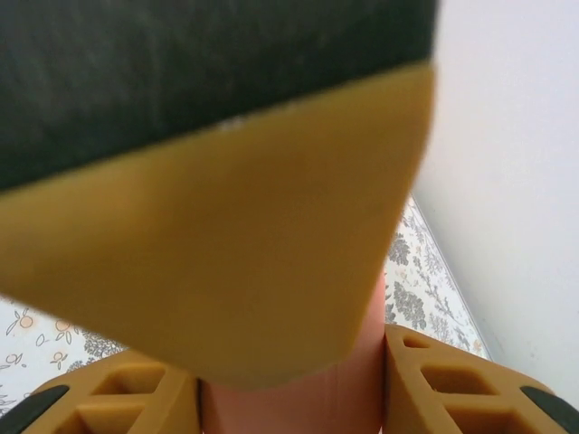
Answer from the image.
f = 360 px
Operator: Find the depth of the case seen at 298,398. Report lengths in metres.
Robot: 0.078
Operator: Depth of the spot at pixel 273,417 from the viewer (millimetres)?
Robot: 78
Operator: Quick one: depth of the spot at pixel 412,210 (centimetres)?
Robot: 62.3
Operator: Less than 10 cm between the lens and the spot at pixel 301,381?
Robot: Yes
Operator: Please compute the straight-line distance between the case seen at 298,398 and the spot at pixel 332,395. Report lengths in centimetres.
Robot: 0.7
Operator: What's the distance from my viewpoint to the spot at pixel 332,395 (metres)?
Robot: 0.079
